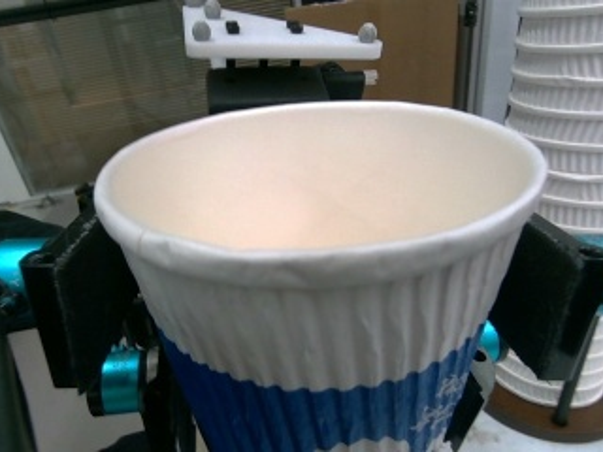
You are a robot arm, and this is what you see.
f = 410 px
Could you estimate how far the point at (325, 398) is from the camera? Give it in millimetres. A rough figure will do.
61 mm.

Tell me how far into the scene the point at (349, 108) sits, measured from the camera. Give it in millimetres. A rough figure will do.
99 mm.

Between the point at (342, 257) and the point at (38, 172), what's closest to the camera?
The point at (342, 257).

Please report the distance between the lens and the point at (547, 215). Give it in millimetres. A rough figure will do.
227 mm.

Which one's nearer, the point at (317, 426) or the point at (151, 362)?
The point at (317, 426).

